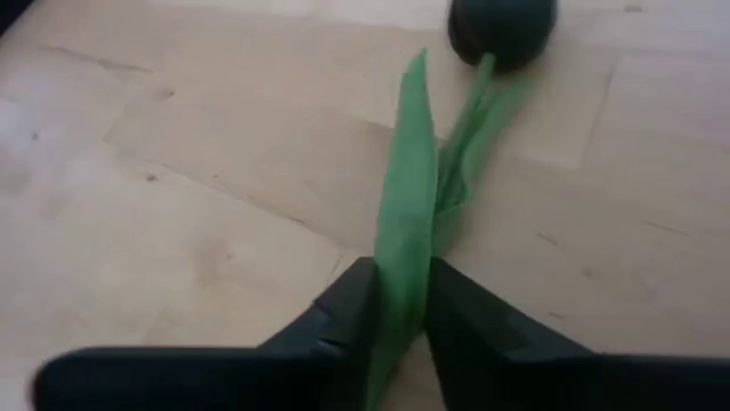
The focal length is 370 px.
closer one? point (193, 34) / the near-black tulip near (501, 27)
The near-black tulip near (501, 27) sits closer.
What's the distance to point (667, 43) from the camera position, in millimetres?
About 112 mm from the camera.
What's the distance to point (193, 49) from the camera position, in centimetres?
I'd say 19.3 cm.
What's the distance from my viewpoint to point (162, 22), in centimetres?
21.5 cm.
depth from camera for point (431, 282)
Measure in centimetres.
The camera is 9.3 cm from point (431, 282).
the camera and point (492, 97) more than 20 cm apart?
No
